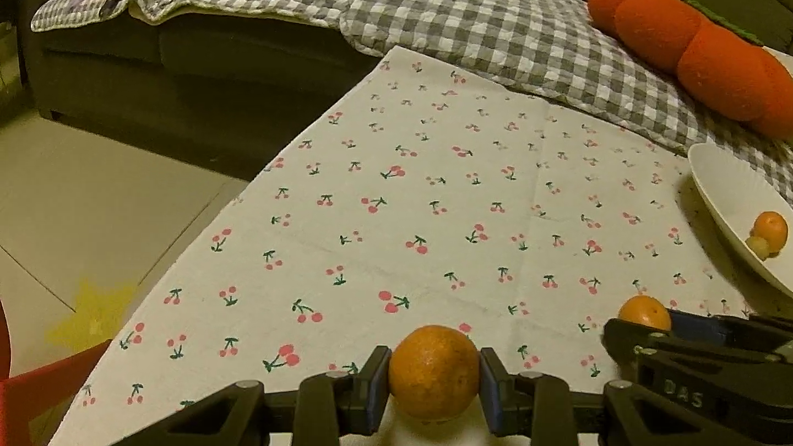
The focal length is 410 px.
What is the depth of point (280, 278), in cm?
21.9
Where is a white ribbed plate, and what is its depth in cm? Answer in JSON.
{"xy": [736, 194], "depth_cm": 36.4}
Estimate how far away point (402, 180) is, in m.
0.290
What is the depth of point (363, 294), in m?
0.224
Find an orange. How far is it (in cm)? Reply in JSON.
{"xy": [435, 363], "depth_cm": 13.5}
